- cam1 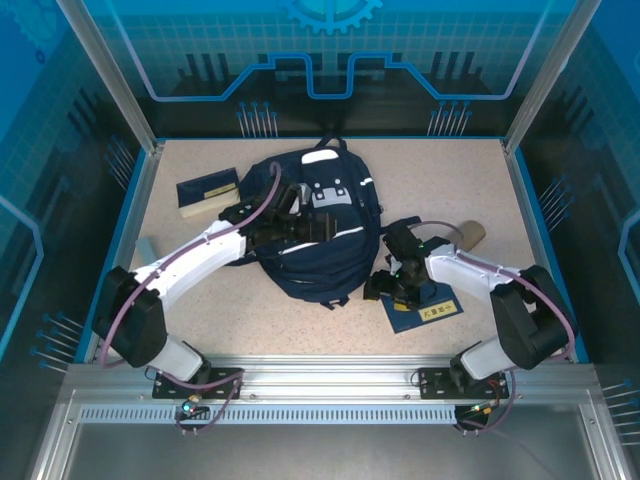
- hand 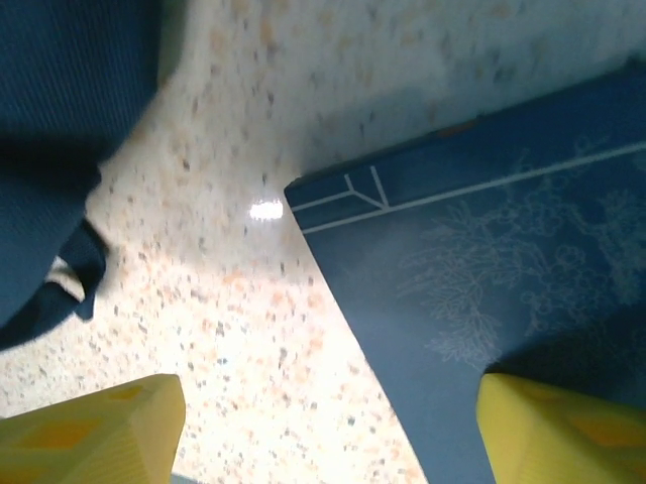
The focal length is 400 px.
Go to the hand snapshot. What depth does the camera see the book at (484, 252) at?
0.075m
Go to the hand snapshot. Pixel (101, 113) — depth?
0.078m
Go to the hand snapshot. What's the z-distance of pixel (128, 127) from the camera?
0.086m
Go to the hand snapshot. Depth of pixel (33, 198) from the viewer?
0.079m
